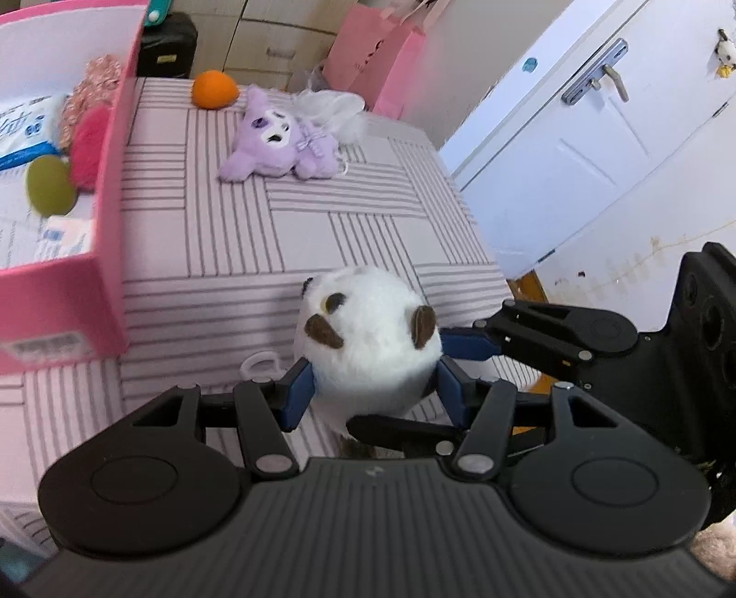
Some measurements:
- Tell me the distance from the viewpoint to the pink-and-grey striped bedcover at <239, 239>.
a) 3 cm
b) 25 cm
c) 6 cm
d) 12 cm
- b
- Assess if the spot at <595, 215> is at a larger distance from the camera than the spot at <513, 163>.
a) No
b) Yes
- b
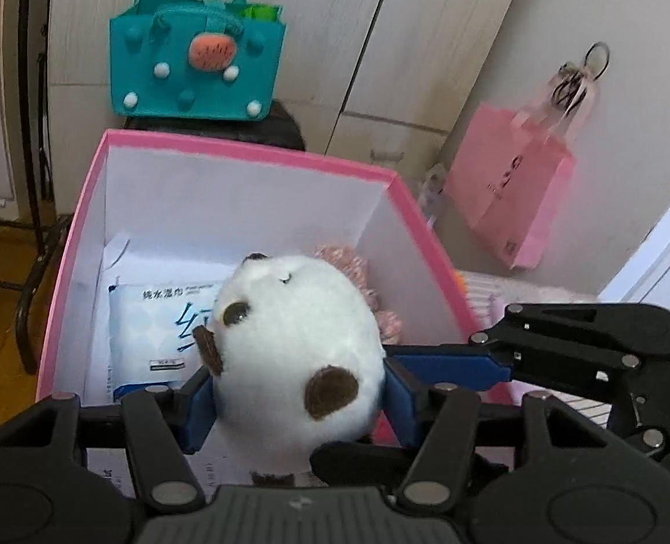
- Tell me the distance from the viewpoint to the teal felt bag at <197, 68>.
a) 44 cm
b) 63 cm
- b
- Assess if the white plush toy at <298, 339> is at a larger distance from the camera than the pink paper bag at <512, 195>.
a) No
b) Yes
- a
